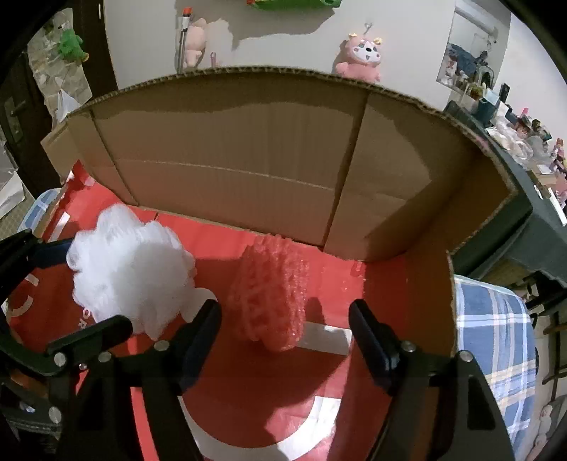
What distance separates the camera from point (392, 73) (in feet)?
1.940

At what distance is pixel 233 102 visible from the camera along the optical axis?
0.308 feet

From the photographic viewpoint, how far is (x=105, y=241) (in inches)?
3.61

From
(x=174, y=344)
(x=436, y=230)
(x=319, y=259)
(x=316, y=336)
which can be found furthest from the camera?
(x=319, y=259)

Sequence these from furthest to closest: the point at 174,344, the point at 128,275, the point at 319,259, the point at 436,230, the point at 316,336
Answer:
the point at 319,259 > the point at 316,336 > the point at 436,230 > the point at 128,275 > the point at 174,344

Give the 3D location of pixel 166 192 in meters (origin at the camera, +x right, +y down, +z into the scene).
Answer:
(-0.107, -0.049, 0.174)

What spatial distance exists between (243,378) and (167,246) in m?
0.102

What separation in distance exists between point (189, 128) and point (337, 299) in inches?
6.40

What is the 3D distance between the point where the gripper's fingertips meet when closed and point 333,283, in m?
0.057

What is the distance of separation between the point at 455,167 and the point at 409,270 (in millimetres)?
85

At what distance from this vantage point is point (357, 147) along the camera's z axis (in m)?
0.098

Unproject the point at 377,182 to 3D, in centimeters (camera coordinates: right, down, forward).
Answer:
(5.3, -3.6, 11.2)

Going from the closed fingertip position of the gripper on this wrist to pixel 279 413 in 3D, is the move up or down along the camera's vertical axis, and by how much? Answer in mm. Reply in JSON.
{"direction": "down", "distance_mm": 79}

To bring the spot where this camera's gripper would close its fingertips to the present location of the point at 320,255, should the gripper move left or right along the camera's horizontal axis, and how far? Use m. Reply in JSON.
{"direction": "right", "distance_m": 0.030}

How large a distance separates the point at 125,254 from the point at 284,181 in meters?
0.105

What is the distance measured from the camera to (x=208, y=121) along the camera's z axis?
10.6 centimetres

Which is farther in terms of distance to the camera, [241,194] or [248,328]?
[241,194]

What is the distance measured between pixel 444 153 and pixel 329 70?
0.906 m

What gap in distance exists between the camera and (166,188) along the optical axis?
0.555 ft

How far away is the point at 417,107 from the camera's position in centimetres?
6.9

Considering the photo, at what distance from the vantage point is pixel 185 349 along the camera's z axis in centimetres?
7.2

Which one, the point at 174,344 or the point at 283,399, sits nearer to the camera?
the point at 174,344

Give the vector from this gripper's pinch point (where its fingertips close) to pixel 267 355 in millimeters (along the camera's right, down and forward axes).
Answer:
(-13, 41, 12)

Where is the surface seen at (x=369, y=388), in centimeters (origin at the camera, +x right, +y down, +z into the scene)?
(5.9, 9.9, 11.9)

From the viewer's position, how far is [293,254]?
13.5cm

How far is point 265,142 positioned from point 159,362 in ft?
0.386

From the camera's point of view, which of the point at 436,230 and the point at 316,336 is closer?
the point at 436,230
